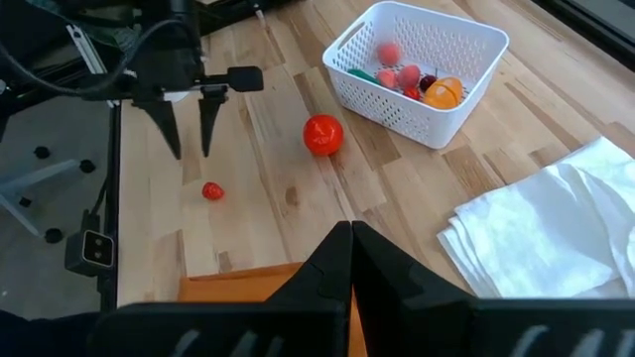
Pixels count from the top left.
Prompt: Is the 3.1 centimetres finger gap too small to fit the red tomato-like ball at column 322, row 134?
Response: Yes

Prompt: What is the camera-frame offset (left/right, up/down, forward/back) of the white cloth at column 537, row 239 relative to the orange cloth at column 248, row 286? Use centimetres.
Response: 30.5 centimetres to the right, 5.9 centimetres up, 3.6 centimetres back

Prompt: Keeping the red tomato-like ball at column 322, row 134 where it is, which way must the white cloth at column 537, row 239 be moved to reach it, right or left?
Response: Left

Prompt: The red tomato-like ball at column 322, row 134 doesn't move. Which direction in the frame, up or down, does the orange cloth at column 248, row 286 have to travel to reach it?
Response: Up

